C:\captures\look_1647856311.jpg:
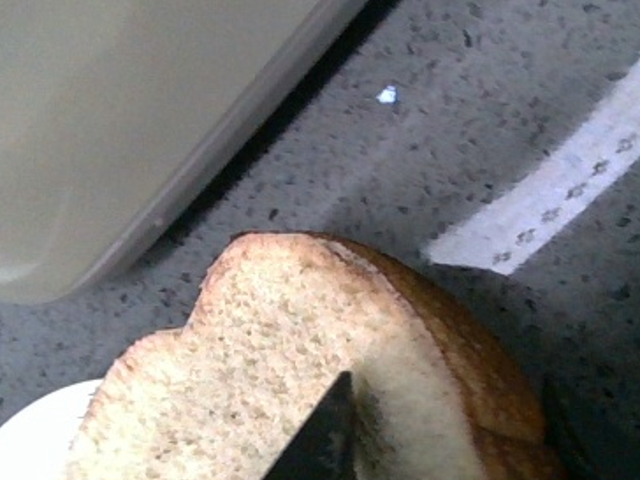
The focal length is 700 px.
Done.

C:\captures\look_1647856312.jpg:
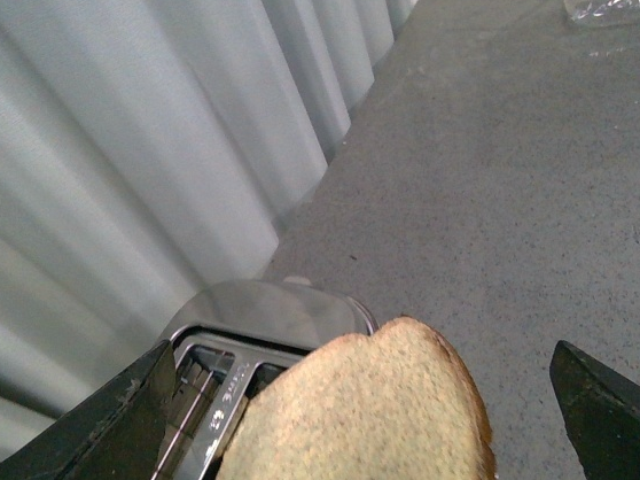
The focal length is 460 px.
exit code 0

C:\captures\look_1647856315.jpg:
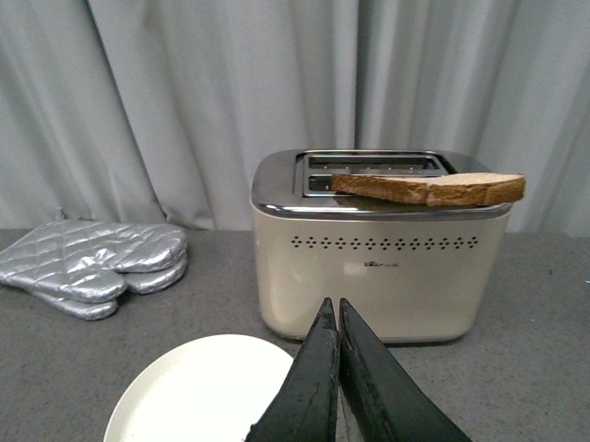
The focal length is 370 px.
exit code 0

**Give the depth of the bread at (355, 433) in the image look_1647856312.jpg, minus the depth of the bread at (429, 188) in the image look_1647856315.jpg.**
-7.8 cm

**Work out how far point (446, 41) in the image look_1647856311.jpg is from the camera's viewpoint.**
roughly 14.0 cm

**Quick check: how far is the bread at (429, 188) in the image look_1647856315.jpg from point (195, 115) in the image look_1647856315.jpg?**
roughly 40.1 cm

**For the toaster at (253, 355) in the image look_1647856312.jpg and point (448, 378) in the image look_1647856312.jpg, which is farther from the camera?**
the toaster at (253, 355) in the image look_1647856312.jpg

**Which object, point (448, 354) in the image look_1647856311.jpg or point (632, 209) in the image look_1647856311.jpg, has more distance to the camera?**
point (632, 209) in the image look_1647856311.jpg

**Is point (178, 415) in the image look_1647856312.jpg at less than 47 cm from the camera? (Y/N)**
Y

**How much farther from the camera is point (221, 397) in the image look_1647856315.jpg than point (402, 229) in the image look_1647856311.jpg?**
22.4 cm

